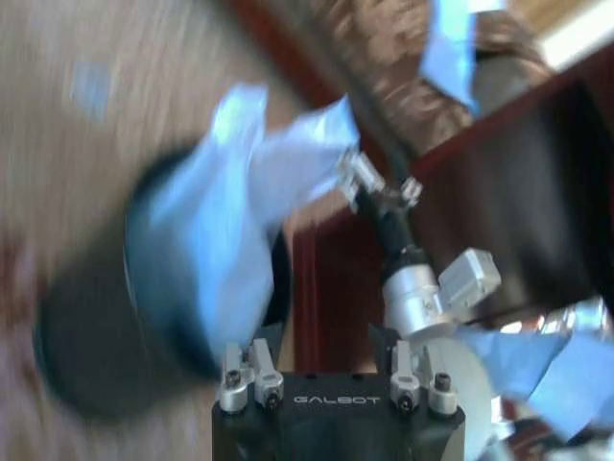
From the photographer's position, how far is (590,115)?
0.528m

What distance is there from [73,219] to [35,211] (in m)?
0.045

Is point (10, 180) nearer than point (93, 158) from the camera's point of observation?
Yes

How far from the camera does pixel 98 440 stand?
1.391ft

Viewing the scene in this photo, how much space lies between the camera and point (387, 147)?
1151mm

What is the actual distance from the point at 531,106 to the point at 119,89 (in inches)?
30.48

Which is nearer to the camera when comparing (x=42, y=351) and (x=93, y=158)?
(x=42, y=351)

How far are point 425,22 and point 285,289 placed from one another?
699 mm

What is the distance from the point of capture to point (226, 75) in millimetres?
841

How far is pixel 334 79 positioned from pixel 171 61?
46.8cm

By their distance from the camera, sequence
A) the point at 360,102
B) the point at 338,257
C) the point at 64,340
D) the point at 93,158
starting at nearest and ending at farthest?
the point at 64,340, the point at 93,158, the point at 338,257, the point at 360,102

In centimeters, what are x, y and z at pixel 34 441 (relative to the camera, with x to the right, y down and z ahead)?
(-33.9, 19.0, 37.7)

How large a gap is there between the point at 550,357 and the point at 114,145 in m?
0.735

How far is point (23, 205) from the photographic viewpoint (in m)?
0.433

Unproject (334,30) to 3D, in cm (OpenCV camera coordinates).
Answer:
(5.4, -37.1, 75.7)

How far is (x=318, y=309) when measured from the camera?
2.498 feet

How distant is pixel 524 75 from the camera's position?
3.647 ft

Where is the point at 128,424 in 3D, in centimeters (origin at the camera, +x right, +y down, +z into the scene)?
(-27.1, 21.1, 45.5)

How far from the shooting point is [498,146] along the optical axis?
0.595 m

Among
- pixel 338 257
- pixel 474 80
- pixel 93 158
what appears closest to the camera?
pixel 93 158

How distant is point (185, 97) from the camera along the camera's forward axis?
0.711m

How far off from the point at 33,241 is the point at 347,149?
0.445 meters

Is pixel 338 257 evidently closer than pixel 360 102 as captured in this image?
Yes
